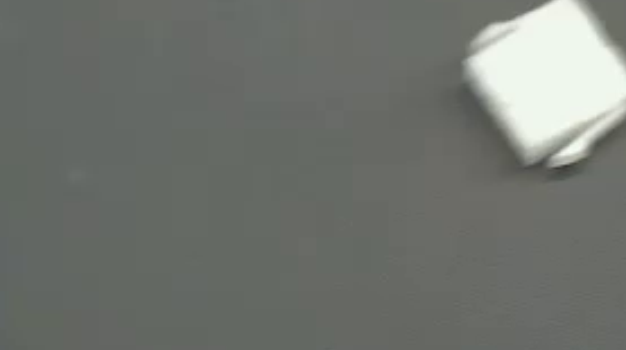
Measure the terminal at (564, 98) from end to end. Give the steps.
True size ≈ 2.9 cm
Edge pixels: (508, 21), (598, 143)
Size in pixels = sqrt((598 - 508)^2 + (143 - 21)^2) = 152 px
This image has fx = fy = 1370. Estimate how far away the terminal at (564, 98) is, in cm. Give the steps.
Distance from the camera = focal length * true size / size in pixels = 1370 * 2.9 / 152 = 26.1 cm
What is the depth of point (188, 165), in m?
0.27
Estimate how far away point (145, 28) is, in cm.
28.1
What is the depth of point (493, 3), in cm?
27.5
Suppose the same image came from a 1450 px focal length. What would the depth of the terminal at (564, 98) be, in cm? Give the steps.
Distance from the camera = focal length * true size / size in pixels = 1450 * 2.9 / 152 = 27.7 cm
